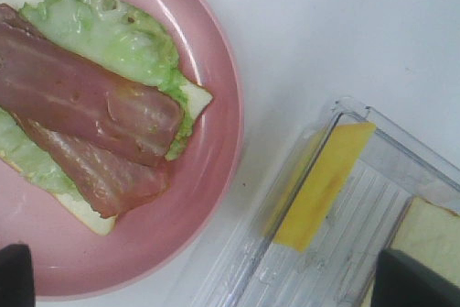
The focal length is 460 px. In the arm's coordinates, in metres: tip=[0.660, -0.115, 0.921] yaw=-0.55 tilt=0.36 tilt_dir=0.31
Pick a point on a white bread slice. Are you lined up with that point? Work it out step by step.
White bread slice: pixel (458, 246)
Spot straight below the gripper: (141, 192)
Gap right in the picture ≈ 0.191 m
Gap up in the picture ≈ -0.036 m
Picture right, in the arm's axes = (cos(yaw), sin(yaw)) = (cos(-0.55), sin(-0.55)) = (0.853, -0.523)
Picture up, in the arm's axes = (-sin(yaw), cos(yaw)) = (0.523, 0.853)
Move = gap right × picture right + gap up × picture up = 0.191 × (0.853, -0.523) + (-0.036) × (0.523, 0.853) = (0.144, -0.131) m
Target = tip + move = (0.660, -0.115) + (0.144, -0.131) = (0.804, -0.246) m
Length of the move = √(0.144² + (-0.131)²) = 0.195 m
Lined up (within 0.02 m)? 0.195 ≥ 0.02, so no
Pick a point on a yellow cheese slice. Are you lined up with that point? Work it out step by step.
Yellow cheese slice: pixel (326, 178)
Spot straight below the gripper: (141, 192)
Gap right in the picture ≈ 0.096 m
Gap up in the picture ≈ 0.011 m
Picture right, in the arm's axes = (cos(yaw), sin(yaw)) = (cos(-0.55), sin(-0.55)) = (0.853, -0.523)
Picture up, in the arm's axes = (-sin(yaw), cos(yaw)) = (0.523, 0.853)
Move = gap right × picture right + gap up × picture up = 0.096 × (0.853, -0.523) + 0.011 × (0.523, 0.853) = (0.088, -0.041) m
Target = tip + move = (0.660, -0.115) + (0.088, -0.041) = (0.748, -0.156) m
Length of the move = √(0.088² + (-0.041)²) = 0.097 m
Lined up (within 0.02 m)? 0.097 ≥ 0.02, so no
